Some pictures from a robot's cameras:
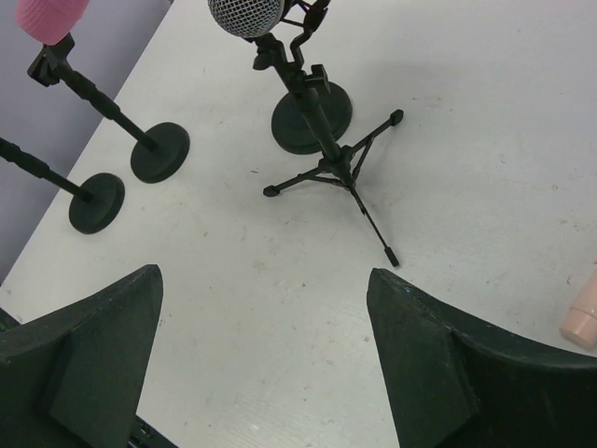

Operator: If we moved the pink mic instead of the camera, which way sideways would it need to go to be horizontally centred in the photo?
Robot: right
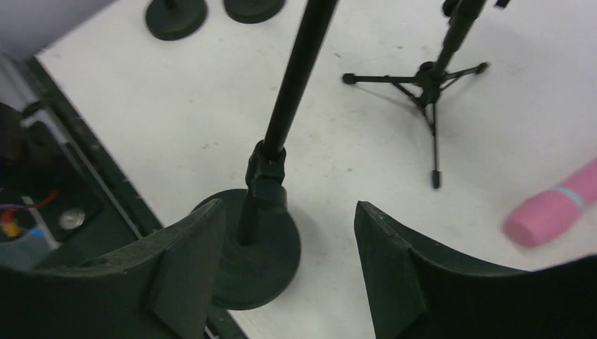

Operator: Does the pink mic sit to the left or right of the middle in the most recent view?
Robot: right
